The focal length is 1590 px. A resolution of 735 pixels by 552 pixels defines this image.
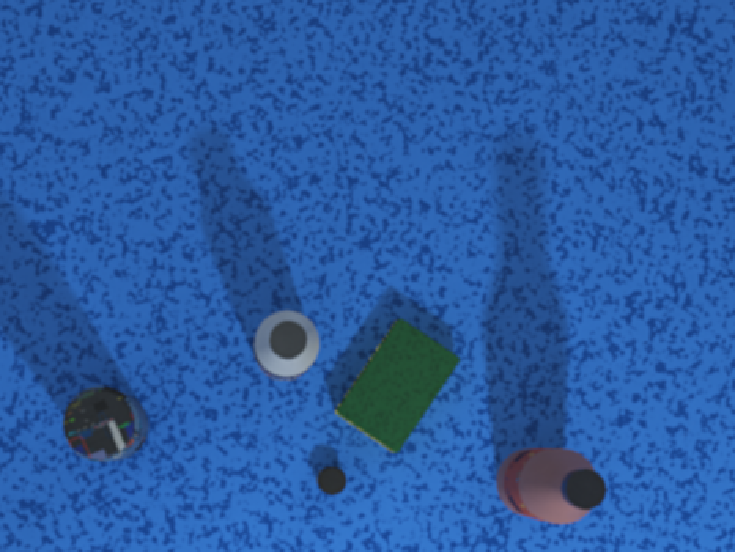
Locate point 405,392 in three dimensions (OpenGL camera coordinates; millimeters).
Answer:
(33, -101, -1371)

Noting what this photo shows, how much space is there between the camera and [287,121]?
1419mm

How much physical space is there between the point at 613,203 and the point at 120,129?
444mm

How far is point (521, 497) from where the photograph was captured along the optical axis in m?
1.279

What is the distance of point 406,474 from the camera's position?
139.3 cm

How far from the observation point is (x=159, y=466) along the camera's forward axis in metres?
1.378

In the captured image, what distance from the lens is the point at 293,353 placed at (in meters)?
1.254

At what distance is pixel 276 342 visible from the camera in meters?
1.254

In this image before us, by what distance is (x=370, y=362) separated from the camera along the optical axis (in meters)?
1.371

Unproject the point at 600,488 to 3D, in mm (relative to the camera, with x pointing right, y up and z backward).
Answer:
(171, -156, -1173)

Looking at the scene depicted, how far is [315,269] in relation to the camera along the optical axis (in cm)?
140.7

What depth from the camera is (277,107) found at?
142.0cm

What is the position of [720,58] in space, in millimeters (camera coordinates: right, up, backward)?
(316, 194, -1455)

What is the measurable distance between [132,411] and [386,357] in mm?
241
